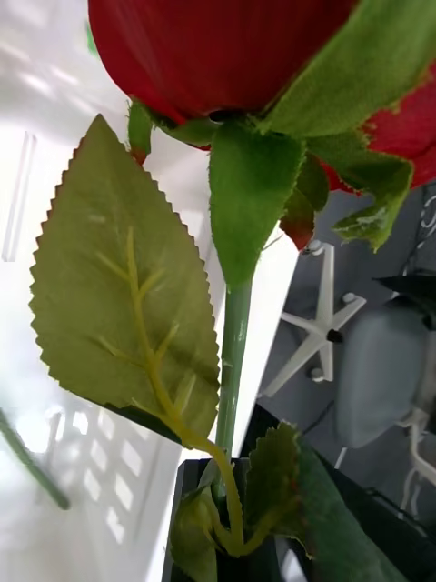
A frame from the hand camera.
Q: At what distance from the camera does the surface at x=381, y=416 appear? Round it.
A: 48 inches
Q: What distance separates the surface at x=401, y=413 from the camera? Round it.
A: 51 inches
Q: Is the surface at x=24, y=128 located more distant from the camera compared to the surface at x=350, y=329?
A: No
Q: does the surface at x=350, y=425 sit further than 81 inches away from the lens
A: No
